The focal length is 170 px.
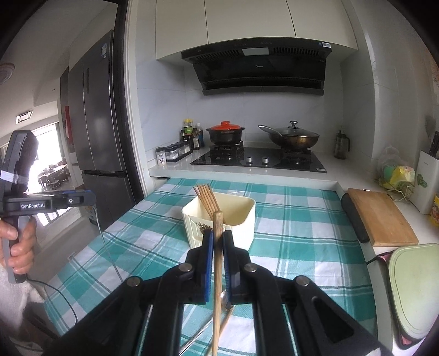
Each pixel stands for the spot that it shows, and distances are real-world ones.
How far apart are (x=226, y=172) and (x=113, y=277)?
2.138 ft

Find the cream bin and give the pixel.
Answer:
(233, 227)

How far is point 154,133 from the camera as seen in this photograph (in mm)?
986

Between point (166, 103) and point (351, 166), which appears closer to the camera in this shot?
point (351, 166)

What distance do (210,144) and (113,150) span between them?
0.778 m

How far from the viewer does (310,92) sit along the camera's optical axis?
0.877m

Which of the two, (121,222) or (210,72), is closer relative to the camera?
(121,222)

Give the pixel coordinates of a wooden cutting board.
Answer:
(381, 216)

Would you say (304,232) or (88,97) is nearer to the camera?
(304,232)

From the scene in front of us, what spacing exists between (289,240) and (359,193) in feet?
1.163

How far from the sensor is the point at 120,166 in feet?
3.224

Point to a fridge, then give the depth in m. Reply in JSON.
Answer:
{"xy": [95, 123], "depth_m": 0.921}

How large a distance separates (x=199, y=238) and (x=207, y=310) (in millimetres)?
181

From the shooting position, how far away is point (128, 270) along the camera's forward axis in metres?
0.378

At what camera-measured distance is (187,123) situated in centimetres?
126.3

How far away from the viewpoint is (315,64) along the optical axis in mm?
693

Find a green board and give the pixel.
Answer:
(414,287)

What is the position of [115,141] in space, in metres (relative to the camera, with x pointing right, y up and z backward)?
(-0.644, 0.307, -0.907)

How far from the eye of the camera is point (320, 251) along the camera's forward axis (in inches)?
15.00

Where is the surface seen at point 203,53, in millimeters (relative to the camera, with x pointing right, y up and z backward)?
(-75, 803, -755)

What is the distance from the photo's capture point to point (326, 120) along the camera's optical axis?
3.192 ft
